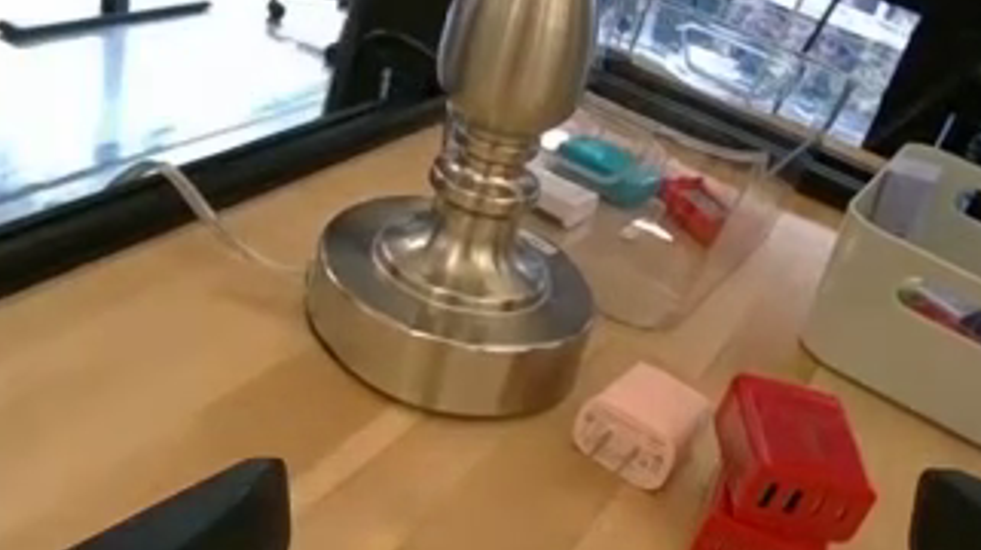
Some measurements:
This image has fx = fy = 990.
From the camera's view, does putting your hand on the left side of the pink charger at column 640, row 420 and pushing move the pink charger at column 640, row 420 toward the red block at column 805, row 493? yes
For the longest reach from an image edge to the pink charger at column 640, row 420, should the arm enter from the right or left edge? left
